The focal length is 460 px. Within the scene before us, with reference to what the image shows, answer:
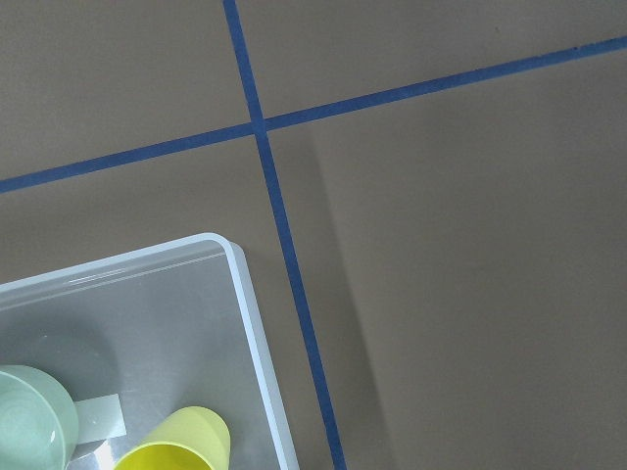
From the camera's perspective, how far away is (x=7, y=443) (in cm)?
36.1

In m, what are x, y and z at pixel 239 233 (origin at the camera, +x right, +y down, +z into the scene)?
(-0.060, -0.003, 0.366)

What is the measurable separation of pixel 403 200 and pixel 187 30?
8.60 inches

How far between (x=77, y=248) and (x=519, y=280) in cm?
35.7

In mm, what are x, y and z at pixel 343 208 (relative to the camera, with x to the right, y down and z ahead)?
(24, -24, 367)

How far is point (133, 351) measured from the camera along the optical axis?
0.366 meters

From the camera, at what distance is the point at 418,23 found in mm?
365

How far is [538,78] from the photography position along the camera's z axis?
0.368 metres

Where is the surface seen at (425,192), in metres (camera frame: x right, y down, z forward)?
(0.090, -0.037, 0.368)

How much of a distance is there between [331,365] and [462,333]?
4.33 inches

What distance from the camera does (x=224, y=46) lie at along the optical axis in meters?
0.362

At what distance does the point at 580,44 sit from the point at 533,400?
293 mm

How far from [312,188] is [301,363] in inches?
5.60

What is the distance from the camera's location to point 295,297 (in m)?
0.368

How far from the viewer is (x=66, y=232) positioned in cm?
36.4

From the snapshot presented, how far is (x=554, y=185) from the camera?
370 mm

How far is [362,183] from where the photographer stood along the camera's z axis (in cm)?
36.7

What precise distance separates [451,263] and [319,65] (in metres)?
0.192
